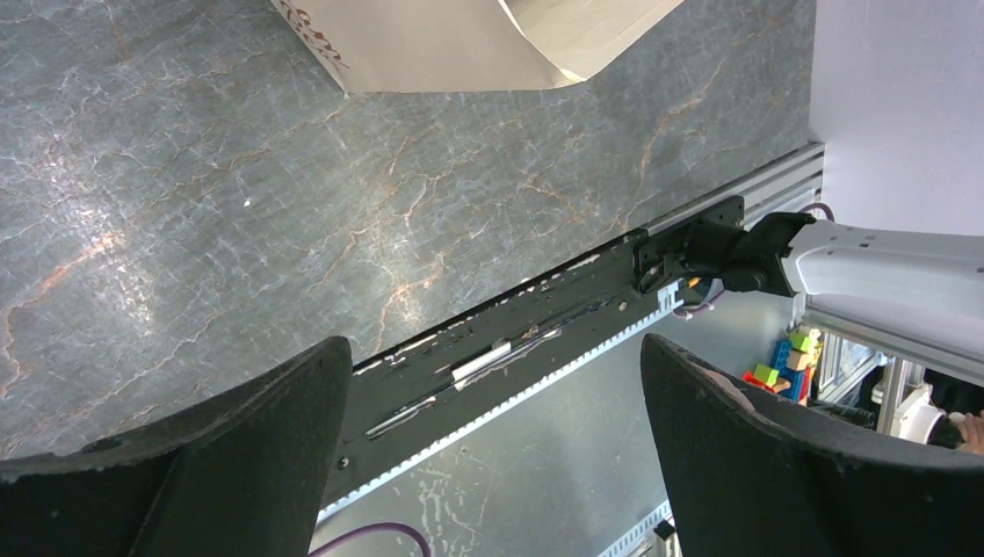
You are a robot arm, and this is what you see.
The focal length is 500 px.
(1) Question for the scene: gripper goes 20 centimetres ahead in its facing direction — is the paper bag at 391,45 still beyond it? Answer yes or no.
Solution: no
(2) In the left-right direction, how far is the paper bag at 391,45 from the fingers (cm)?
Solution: left by 4.9 centimetres
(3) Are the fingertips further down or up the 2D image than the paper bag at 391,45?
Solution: down
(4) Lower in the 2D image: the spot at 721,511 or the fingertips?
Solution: the spot at 721,511
